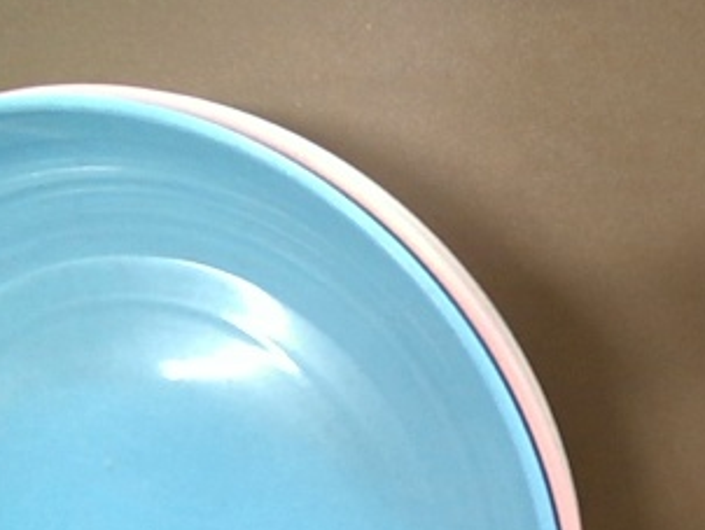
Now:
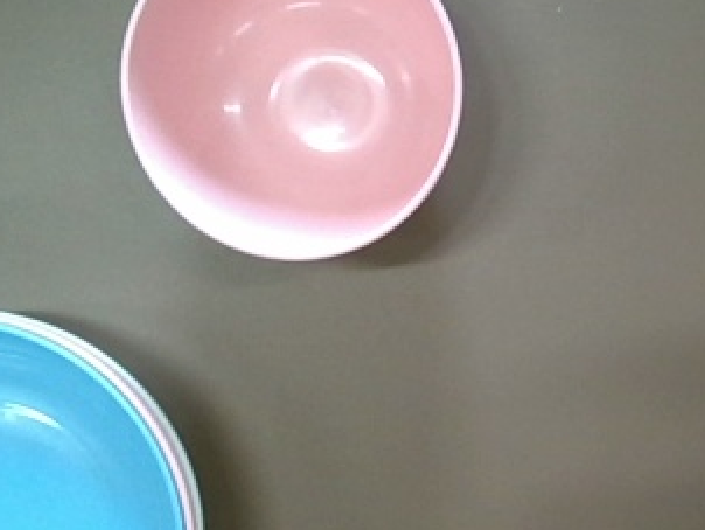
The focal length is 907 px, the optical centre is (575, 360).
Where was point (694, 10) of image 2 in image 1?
out of view
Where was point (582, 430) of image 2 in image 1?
out of view
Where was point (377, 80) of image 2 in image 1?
out of view
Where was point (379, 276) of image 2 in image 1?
out of view
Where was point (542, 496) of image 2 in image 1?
out of view
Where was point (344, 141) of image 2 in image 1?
out of view
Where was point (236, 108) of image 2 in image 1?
out of view
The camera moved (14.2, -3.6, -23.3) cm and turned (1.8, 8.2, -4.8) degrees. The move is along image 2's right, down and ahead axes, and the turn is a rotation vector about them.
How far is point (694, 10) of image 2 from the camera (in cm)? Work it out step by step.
Match in image 1: out of view, so can't triangulate
Depth by eye ~ 40.5 cm
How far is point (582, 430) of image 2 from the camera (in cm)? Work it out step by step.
Match in image 1: out of view, so can't triangulate
Depth by eye ~ 43.0 cm
